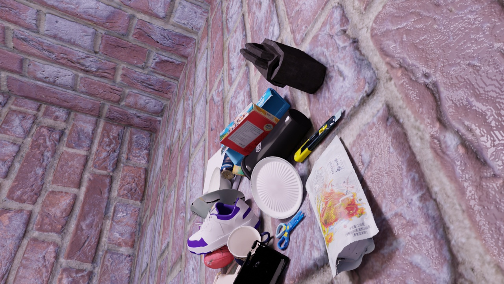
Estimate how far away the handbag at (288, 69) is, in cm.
96.3
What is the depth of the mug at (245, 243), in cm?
94.5
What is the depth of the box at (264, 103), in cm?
107.1
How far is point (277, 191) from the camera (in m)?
0.890
